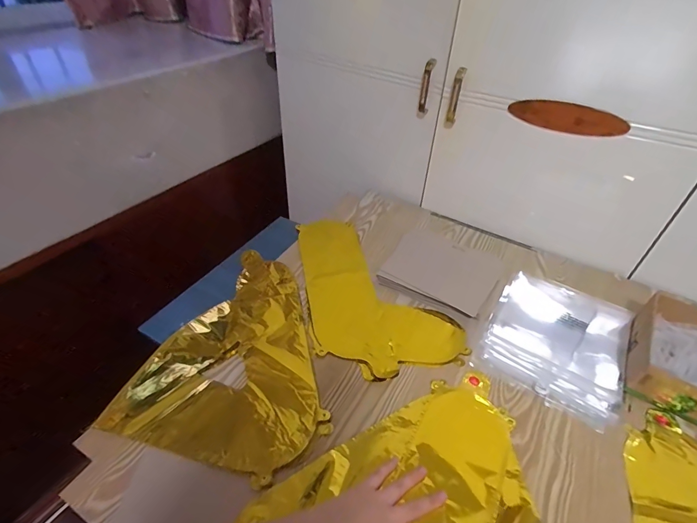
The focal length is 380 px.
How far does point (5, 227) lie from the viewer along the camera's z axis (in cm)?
75.9

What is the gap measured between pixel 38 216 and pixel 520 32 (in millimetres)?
1020

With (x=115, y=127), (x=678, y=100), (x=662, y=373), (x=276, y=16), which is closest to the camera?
(x=662, y=373)

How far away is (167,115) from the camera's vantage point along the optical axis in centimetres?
90.6

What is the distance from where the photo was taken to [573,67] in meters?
0.66

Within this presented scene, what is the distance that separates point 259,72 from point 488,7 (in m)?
0.67

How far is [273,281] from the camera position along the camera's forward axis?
702 millimetres

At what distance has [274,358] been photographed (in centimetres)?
58.3

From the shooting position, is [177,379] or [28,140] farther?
[28,140]

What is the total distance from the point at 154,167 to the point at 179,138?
0.10m

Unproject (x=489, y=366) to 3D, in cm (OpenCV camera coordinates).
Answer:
(22.3, 16.6, 59.5)

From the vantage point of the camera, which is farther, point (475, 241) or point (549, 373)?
point (475, 241)

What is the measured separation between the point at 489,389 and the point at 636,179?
0.50 meters

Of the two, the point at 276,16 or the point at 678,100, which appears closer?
the point at 678,100

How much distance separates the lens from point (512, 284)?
28.81 inches

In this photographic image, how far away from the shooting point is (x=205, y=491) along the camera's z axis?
447mm

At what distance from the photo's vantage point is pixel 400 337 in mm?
632

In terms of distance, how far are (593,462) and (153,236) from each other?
102.0 centimetres

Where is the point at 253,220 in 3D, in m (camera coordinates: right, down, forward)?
(-0.294, -0.127, 1.169)

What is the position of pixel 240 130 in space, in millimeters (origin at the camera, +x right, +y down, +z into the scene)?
(-328, -397, 1142)

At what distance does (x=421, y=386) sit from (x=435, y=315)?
0.15 m

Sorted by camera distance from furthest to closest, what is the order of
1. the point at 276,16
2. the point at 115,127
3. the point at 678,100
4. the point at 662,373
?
the point at 276,16
the point at 115,127
the point at 678,100
the point at 662,373

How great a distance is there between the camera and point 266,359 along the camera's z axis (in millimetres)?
583
